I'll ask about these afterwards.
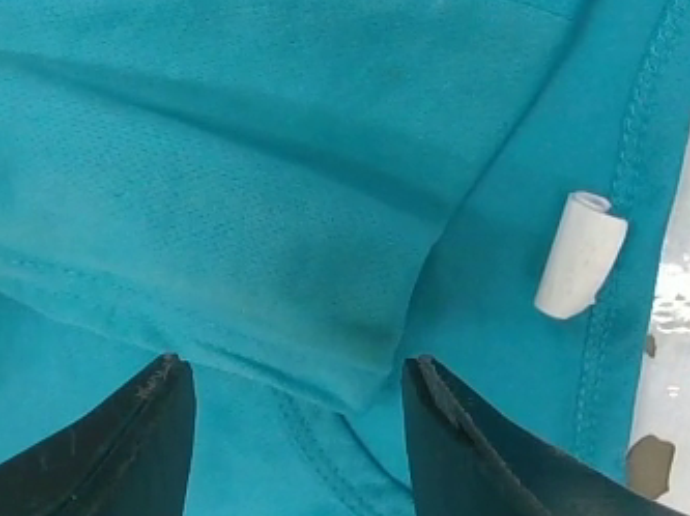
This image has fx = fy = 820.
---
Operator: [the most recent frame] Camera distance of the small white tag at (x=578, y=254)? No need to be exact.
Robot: Roughly 177 millimeters
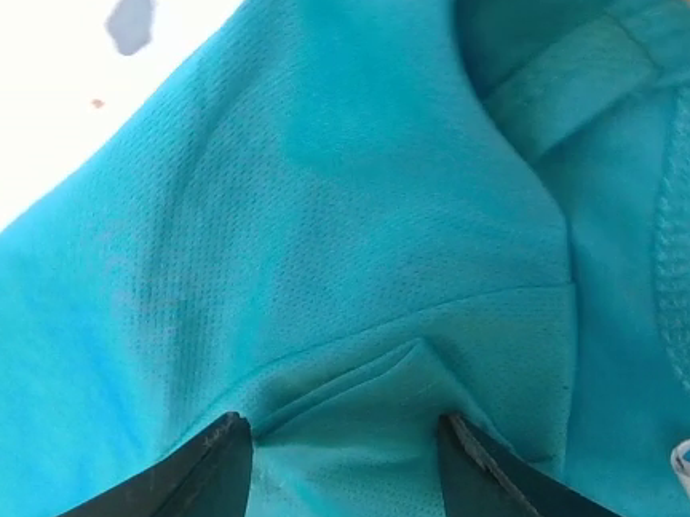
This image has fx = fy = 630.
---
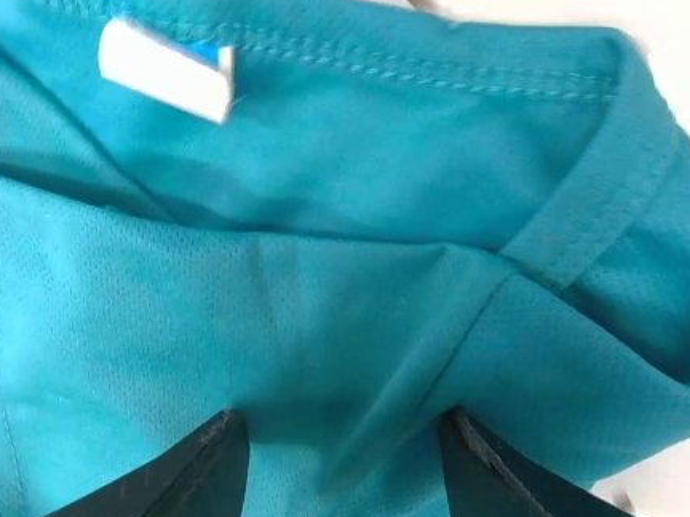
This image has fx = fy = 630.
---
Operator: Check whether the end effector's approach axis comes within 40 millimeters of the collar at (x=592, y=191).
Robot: No
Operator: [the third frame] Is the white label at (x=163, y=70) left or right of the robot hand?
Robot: Left
